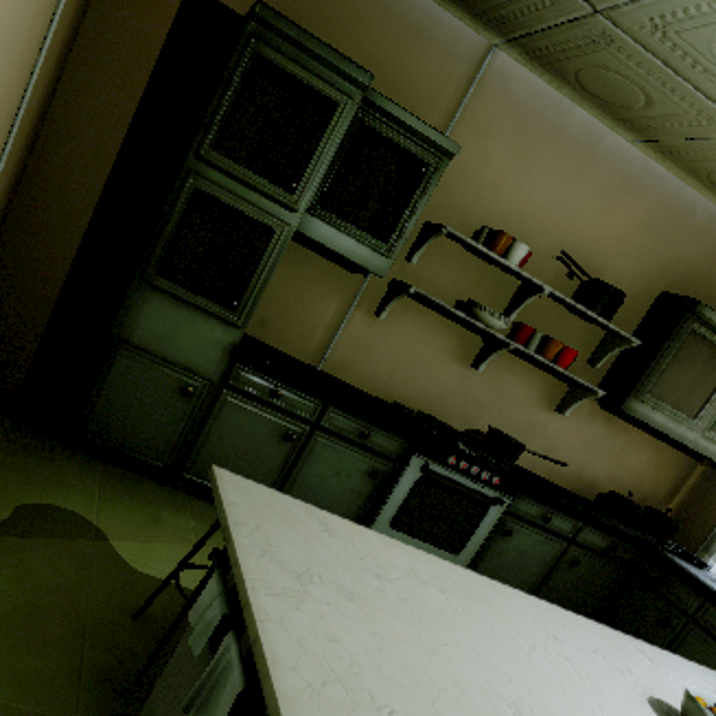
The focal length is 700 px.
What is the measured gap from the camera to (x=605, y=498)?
195 inches

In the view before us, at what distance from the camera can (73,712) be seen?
177 cm

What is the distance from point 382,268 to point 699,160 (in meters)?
1.80

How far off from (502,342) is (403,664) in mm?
3206

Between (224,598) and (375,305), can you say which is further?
(375,305)

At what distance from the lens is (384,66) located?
13.0 ft

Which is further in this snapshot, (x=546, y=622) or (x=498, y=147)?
(x=498, y=147)

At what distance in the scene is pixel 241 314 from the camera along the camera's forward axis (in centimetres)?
351

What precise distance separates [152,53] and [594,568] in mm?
3954

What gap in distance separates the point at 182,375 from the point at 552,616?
83.1 inches

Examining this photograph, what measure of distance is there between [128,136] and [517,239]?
229 centimetres

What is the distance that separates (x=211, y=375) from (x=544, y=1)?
7.27 ft

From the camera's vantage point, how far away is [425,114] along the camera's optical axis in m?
4.10

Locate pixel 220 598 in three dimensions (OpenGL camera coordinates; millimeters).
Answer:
(-299, -520, -1424)

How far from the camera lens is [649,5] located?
10.1 feet

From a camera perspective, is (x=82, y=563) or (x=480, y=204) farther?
(x=480, y=204)

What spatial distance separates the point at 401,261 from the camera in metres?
4.26

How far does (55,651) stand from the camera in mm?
1957

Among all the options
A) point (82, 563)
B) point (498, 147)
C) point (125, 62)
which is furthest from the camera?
point (498, 147)

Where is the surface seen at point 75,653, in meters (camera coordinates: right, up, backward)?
(-0.89, -0.93, -2.00)

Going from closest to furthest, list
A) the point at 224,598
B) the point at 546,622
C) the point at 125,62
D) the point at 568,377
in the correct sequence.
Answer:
the point at 224,598, the point at 546,622, the point at 125,62, the point at 568,377

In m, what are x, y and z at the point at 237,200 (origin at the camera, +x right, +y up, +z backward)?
(-0.59, 0.72, -3.38)

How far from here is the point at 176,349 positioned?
3474mm
